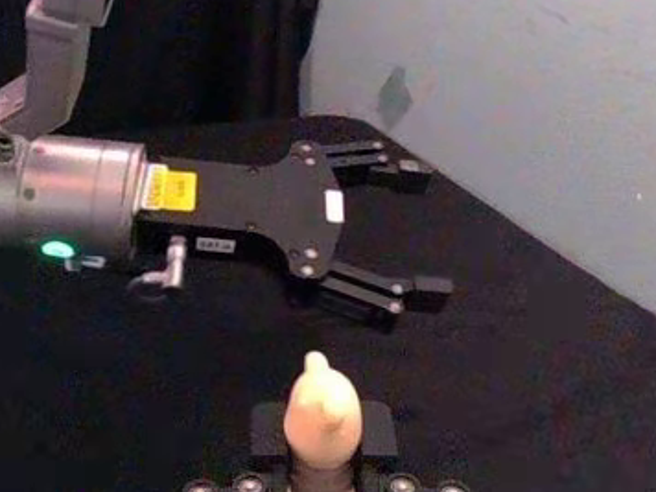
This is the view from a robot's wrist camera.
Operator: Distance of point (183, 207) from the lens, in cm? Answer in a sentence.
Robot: Point (183, 207) is at a depth of 33.2 centimetres.
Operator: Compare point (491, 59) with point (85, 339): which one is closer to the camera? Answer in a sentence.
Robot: Looking at point (491, 59) and point (85, 339), the camera sits closer to point (85, 339).
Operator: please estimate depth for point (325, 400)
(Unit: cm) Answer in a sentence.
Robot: Point (325, 400) has a depth from the camera of 14.3 centimetres.
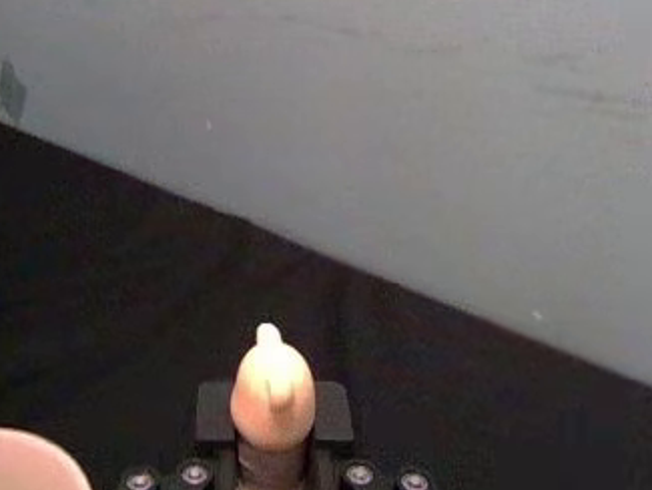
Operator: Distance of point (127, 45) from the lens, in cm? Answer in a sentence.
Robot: Point (127, 45) is at a depth of 66.1 centimetres.
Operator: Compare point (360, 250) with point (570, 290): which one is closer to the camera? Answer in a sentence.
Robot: Looking at point (360, 250) and point (570, 290), the camera sits closer to point (570, 290).
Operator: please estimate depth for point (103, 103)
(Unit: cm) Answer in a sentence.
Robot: Point (103, 103) has a depth from the camera of 72.4 centimetres.
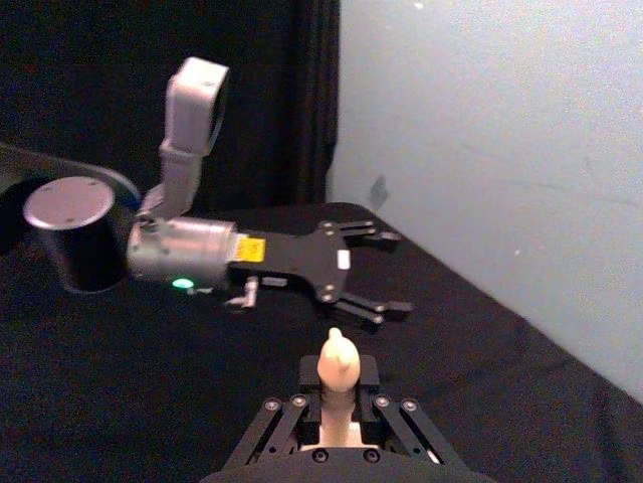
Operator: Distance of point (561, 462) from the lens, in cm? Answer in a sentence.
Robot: Point (561, 462) is at a depth of 31.9 centimetres.
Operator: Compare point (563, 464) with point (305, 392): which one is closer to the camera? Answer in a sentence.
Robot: Looking at point (563, 464) and point (305, 392), the camera sits closer to point (305, 392).
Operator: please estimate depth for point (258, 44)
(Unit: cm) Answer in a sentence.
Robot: Point (258, 44) has a depth from the camera of 82.8 centimetres.
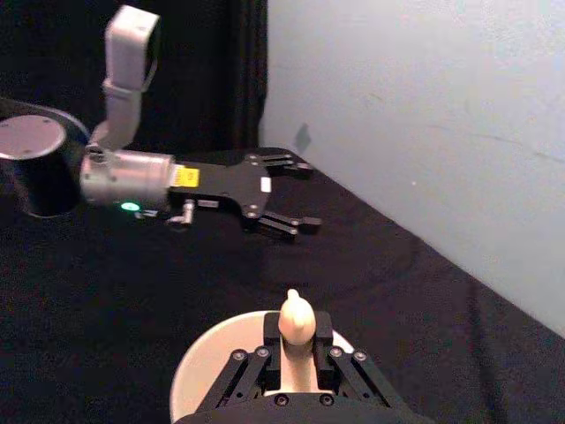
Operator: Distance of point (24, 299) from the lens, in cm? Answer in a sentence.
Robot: Point (24, 299) is at a depth of 35.9 centimetres.
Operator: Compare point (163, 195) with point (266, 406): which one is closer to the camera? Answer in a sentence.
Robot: Looking at point (163, 195) and point (266, 406), the camera sits closer to point (266, 406).
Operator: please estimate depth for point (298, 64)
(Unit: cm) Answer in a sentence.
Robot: Point (298, 64) has a depth from the camera of 76.5 centimetres.
